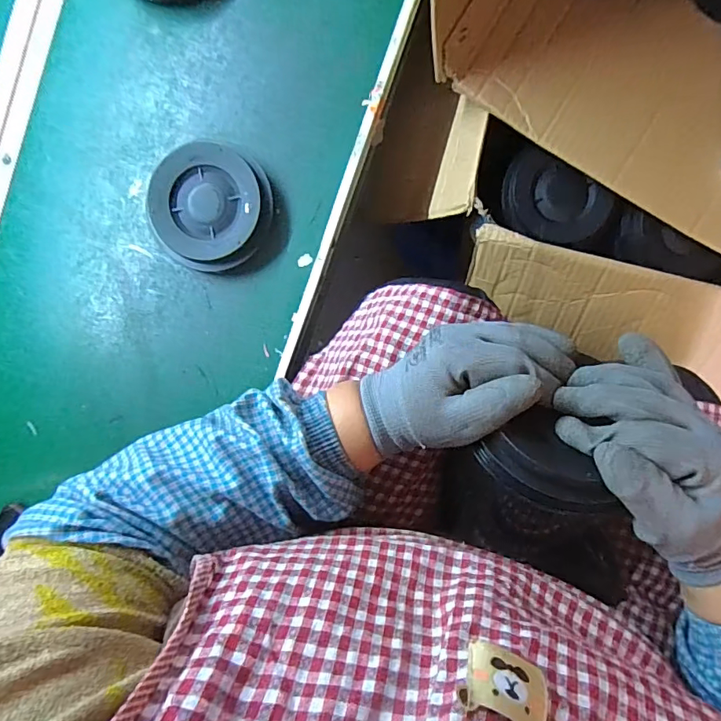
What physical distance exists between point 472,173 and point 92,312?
0.416 m

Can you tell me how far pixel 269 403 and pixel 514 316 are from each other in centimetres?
34.8

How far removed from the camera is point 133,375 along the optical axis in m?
0.519

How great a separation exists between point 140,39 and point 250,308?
28.8 centimetres

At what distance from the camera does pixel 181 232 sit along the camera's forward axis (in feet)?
1.630

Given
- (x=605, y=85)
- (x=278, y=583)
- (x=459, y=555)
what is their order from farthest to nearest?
(x=605, y=85) > (x=459, y=555) > (x=278, y=583)

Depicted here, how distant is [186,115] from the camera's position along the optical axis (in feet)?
1.702

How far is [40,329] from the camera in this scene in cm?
53.3

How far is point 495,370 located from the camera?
0.926ft

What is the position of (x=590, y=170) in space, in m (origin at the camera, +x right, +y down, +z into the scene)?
(0.233, -0.190, 0.484)

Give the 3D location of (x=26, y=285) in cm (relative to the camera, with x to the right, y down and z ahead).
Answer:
(-34.6, -7.5, 53.9)

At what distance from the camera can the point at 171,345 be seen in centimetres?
51.8

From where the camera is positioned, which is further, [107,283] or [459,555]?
[107,283]

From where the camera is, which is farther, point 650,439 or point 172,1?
point 172,1

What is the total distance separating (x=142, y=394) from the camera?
520 millimetres

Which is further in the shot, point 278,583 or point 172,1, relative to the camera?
point 172,1

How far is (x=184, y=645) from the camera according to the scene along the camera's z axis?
211 mm

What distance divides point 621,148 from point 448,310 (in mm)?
284

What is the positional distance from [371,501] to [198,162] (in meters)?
0.358

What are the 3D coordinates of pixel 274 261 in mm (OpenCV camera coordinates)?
(-85, -99, 506)

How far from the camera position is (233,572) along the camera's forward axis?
0.255 metres

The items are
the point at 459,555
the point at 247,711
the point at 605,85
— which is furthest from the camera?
the point at 605,85

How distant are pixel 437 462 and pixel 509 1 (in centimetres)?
45.9
